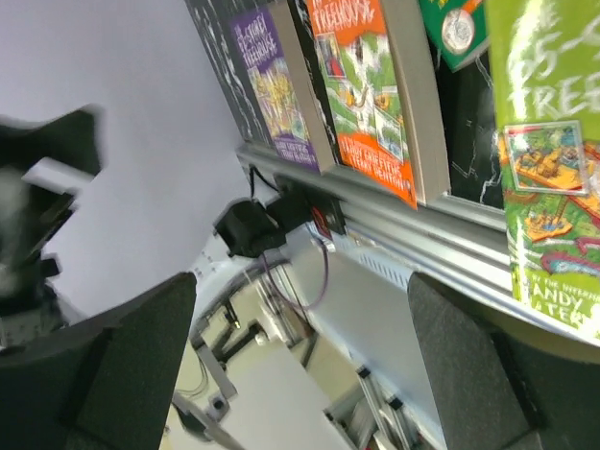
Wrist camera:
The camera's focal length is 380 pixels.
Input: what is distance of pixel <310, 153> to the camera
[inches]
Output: It's 19.0 inches away.
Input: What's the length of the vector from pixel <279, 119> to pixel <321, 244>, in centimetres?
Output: Roughly 25.8 centimetres in a straight line.
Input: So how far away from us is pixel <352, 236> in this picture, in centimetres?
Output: 55.2 centimetres, roughly.
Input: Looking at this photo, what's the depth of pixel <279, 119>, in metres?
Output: I'd estimate 0.512 metres.
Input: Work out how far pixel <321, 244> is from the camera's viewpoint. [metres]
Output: Around 0.686 metres.
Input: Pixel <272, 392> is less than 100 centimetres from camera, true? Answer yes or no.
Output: No
